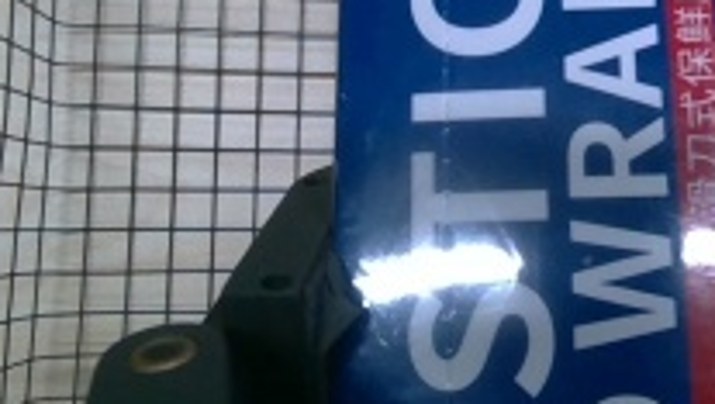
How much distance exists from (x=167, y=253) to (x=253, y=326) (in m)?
0.185

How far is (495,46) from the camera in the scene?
0.270ft

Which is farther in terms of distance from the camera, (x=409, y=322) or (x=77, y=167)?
(x=77, y=167)

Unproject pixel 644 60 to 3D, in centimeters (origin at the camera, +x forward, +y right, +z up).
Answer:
(7.9, 3.2, 1.6)

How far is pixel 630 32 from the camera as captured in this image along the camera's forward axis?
0.261ft

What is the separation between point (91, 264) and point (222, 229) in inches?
1.63

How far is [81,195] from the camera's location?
254 millimetres

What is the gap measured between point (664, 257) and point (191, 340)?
1.88 inches

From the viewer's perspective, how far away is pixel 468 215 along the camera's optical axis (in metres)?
0.080

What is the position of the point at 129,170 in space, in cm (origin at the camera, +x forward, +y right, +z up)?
(25.4, -7.1, 1.0)

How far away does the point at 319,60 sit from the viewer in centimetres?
25.2

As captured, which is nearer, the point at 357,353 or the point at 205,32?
the point at 357,353

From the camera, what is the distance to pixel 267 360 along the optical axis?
75mm

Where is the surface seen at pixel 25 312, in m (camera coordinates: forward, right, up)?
(0.254, -0.101, -0.034)

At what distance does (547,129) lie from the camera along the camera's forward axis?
3.14 inches

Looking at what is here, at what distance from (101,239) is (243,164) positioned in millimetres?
50

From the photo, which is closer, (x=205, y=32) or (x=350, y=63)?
(x=350, y=63)

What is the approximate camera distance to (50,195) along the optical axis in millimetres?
254

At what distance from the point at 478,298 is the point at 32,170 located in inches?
8.29

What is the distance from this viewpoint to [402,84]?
0.084 m
